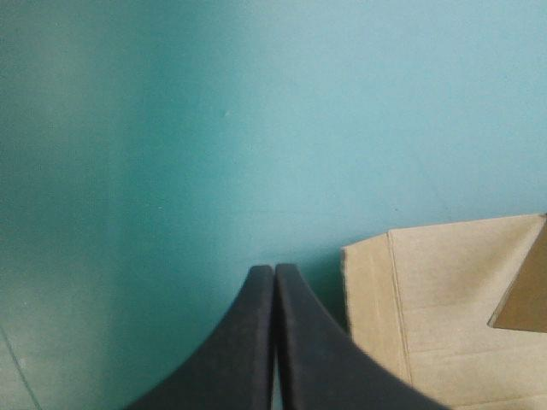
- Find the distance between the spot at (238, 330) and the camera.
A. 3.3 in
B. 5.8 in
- A
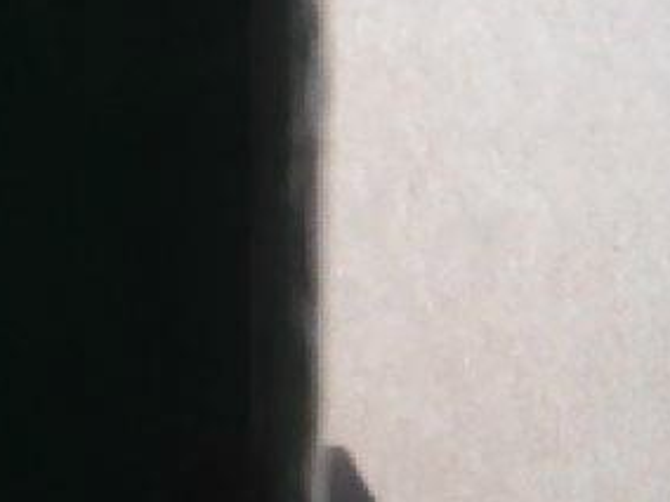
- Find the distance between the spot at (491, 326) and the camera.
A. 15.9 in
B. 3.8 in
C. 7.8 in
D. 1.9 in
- C
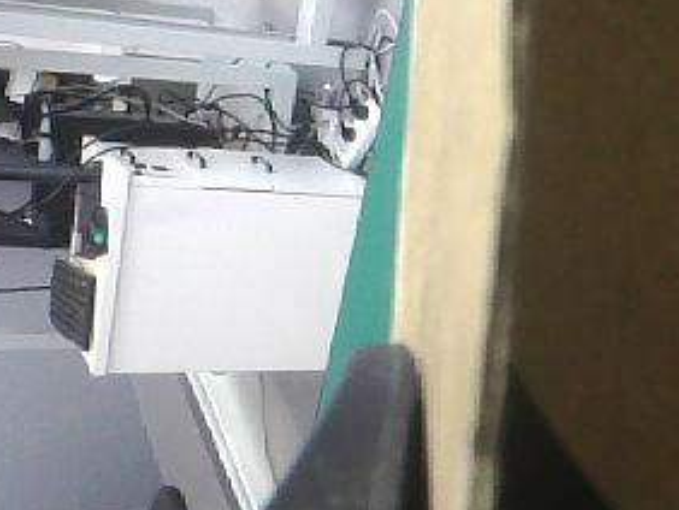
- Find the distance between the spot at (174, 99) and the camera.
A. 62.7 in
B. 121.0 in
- B
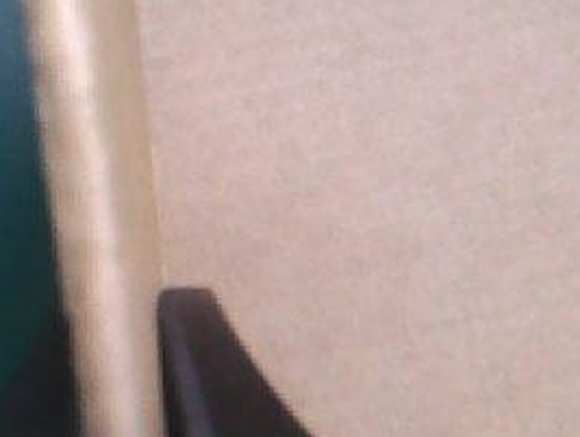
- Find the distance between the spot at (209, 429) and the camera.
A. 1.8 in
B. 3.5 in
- B
